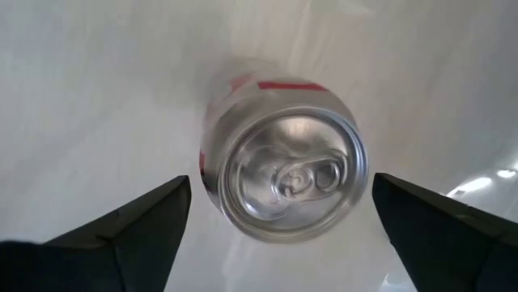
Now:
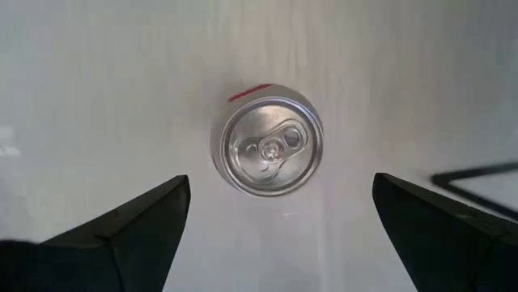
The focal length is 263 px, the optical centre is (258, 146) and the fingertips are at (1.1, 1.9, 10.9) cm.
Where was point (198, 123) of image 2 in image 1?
[172, 97]
